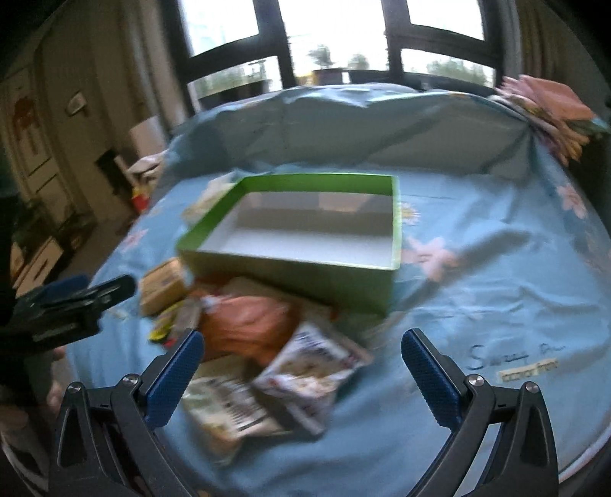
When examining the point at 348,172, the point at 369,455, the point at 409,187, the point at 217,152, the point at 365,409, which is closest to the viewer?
the point at 369,455

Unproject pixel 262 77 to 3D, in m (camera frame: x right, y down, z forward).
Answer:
(-0.231, -1.046, 1.021)

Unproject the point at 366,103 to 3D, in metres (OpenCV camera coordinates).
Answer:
(0.158, -0.396, 0.479)

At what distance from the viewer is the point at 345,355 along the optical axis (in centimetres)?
20.1

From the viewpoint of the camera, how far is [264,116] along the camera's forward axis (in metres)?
0.56

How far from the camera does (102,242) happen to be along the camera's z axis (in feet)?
4.60

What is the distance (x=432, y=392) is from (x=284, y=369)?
0.433 ft

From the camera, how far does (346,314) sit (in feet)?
0.81

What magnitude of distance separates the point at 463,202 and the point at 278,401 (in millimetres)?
428

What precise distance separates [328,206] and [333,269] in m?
0.20

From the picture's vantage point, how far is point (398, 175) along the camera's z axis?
460mm

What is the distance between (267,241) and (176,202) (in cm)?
35.4

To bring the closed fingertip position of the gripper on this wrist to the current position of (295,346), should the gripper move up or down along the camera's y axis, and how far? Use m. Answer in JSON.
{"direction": "down", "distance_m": 0.036}

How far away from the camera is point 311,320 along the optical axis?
22.4 centimetres

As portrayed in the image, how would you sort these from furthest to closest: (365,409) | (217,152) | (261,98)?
(217,152), (261,98), (365,409)

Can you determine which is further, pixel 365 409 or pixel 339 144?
pixel 339 144

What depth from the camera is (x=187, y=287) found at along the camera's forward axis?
0.31 meters

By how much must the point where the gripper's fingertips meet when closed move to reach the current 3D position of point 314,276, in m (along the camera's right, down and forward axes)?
(0.010, -0.022, 0.092)

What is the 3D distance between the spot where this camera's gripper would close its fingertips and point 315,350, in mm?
78

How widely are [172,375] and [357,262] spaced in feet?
0.86

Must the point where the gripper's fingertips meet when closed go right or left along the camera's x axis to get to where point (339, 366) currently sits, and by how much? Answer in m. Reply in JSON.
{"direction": "right", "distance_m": 0.030}

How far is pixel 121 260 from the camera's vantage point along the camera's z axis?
0.40m

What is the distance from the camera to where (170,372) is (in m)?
0.07

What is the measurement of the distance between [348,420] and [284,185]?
343 mm

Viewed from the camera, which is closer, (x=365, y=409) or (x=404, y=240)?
(x=365, y=409)

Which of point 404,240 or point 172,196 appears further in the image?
point 172,196

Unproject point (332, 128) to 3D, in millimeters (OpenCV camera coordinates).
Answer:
(73, -337, 527)
